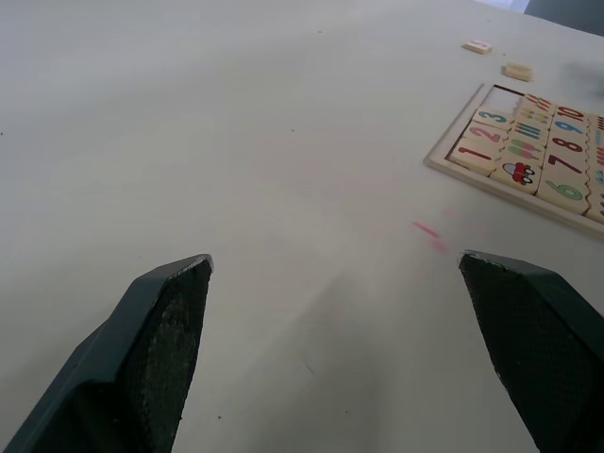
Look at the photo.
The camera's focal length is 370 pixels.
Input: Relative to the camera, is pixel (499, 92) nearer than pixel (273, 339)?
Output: No
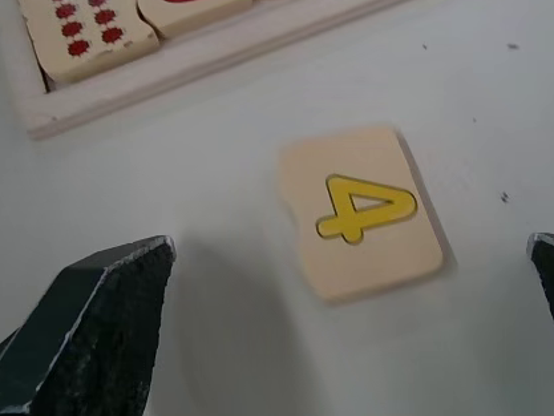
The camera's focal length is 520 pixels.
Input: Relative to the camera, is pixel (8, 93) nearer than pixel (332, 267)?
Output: No
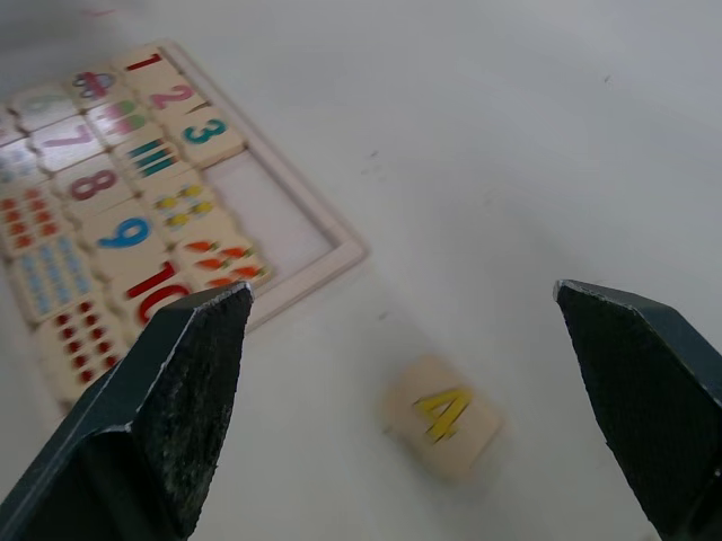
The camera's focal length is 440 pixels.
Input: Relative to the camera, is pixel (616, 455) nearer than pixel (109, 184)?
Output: Yes
